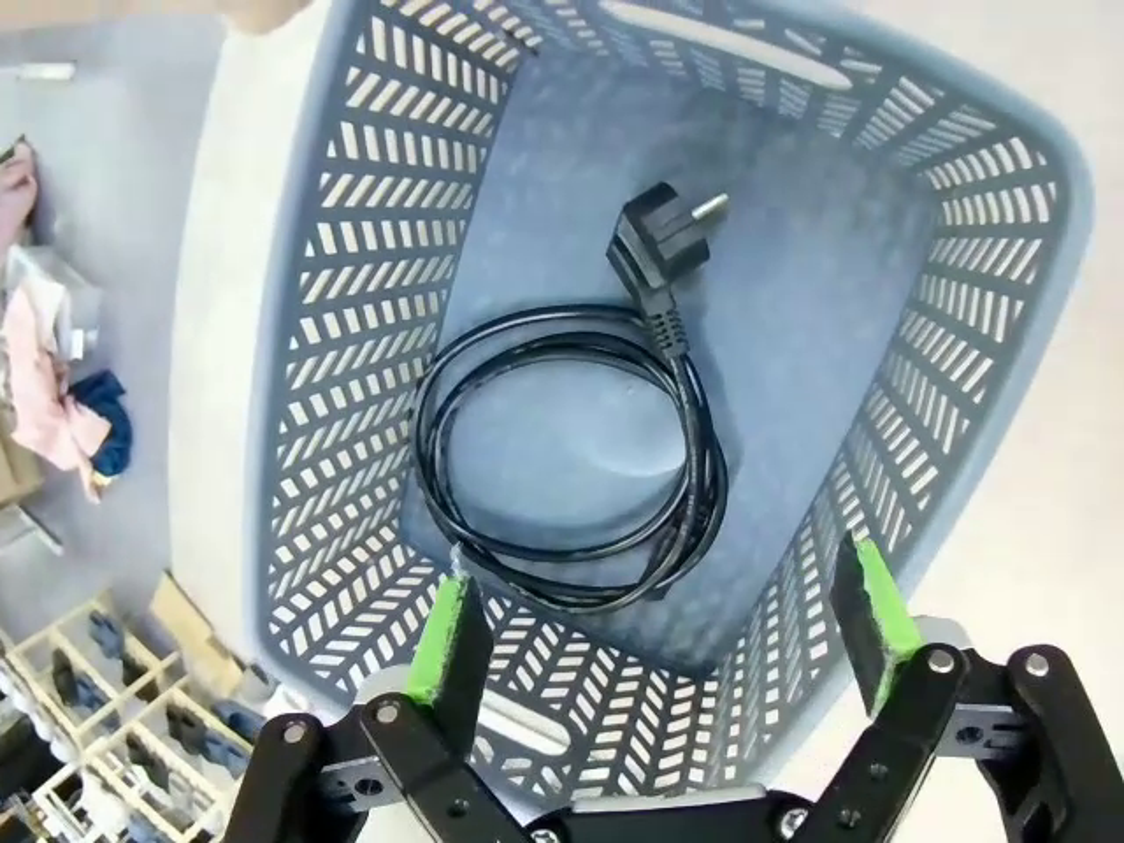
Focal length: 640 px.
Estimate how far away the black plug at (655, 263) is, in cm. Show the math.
Actual size: about 3.5 cm
Edges: (606, 251), (690, 273)
Size in the image = sqrt((690 - 606)^2 + (273 - 251)^2) = 87 px
Distance = focal length * actual size / size in the image = 640 * 3.5 / 87 = 25.7 cm
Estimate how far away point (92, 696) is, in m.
1.926
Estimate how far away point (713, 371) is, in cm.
28.2
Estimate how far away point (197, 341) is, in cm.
159.9
